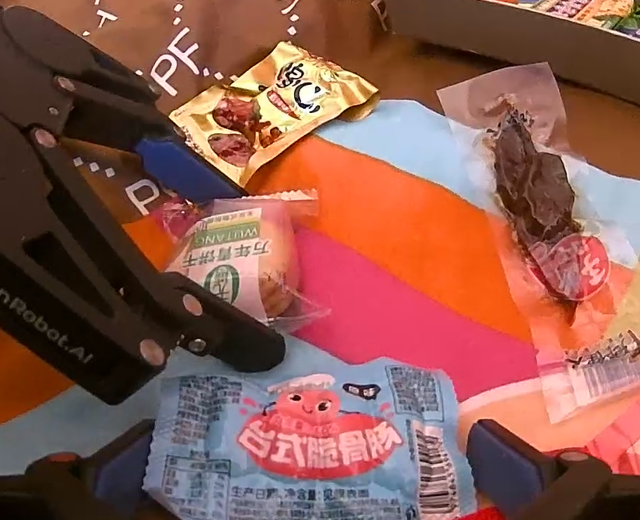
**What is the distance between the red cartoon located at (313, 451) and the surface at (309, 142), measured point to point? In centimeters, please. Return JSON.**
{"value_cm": 15.1}

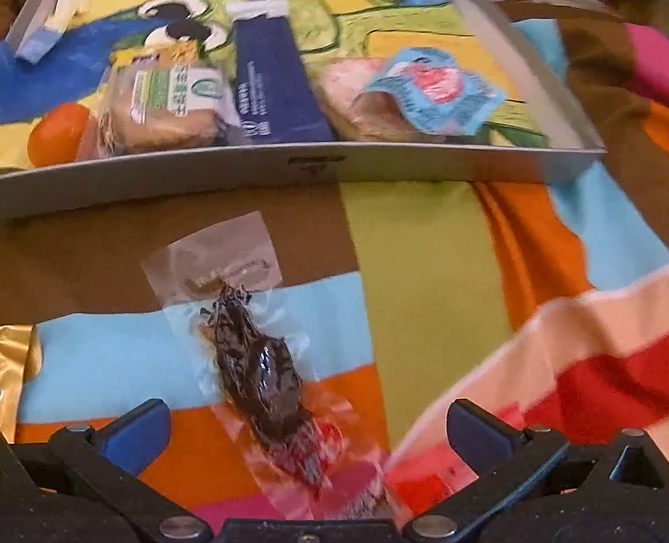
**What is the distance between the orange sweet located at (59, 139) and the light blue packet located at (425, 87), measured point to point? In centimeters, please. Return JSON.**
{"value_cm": 17.5}

